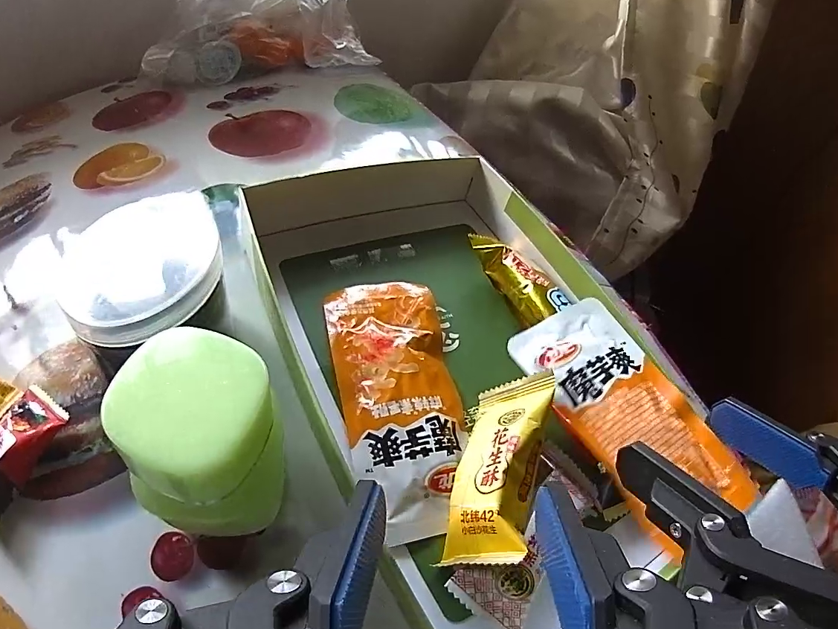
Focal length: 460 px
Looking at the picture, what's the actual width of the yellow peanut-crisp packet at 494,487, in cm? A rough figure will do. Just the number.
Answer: 3
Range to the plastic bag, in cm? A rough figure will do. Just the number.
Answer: 28
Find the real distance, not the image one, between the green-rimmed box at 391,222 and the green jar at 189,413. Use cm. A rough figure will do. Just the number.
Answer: 18
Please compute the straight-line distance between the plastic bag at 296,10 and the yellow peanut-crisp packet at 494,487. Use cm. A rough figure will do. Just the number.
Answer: 41
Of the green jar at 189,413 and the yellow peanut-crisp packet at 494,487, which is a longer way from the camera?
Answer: yellow peanut-crisp packet
